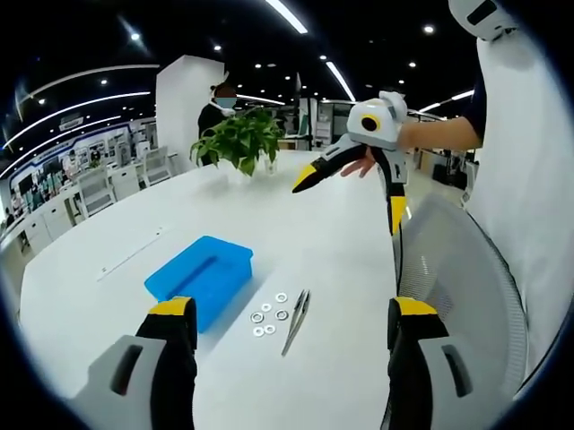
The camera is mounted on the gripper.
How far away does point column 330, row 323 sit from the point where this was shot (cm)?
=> 23.6
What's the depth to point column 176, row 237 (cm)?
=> 42.6
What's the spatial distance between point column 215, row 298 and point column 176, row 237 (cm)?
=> 27.8
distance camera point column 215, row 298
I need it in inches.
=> 9.2
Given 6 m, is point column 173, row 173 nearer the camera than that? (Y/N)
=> Y.
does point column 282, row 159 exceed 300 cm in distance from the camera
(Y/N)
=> N.
